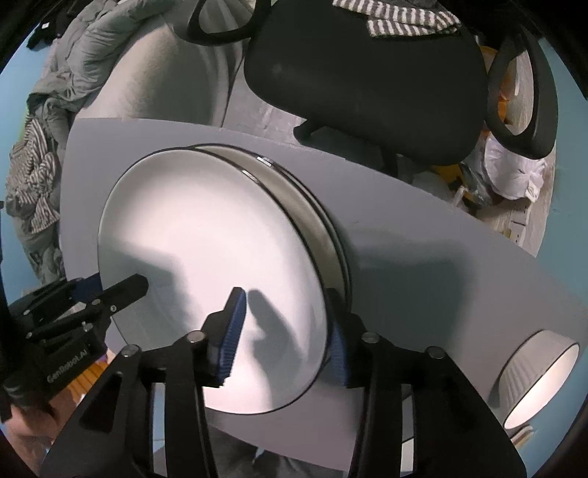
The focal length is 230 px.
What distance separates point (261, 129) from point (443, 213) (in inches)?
32.49

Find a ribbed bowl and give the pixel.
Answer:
[532,374]

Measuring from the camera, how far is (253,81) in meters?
0.35

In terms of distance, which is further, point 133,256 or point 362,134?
point 362,134

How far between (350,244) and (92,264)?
32.4 cm

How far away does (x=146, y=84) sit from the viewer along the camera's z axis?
468mm

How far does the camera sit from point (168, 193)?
0.12 metres

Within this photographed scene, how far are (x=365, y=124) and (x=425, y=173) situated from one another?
0.46 metres

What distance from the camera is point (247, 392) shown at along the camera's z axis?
0.12 meters

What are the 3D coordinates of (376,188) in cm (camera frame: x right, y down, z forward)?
(5.3, -3.0, 12.2)

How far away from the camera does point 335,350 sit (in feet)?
0.27

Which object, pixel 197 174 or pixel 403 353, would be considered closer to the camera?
pixel 403 353

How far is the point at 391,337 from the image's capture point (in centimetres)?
14.0

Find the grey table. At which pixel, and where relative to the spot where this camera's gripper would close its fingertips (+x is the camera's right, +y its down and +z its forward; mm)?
(441,257), offset (99, -24, -10)

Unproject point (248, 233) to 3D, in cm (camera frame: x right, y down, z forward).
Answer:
(-1.9, -0.3, 11.6)

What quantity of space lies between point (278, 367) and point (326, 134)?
0.74 m

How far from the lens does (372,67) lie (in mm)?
274

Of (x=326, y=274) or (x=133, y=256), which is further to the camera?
(x=133, y=256)

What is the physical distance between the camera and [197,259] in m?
0.14
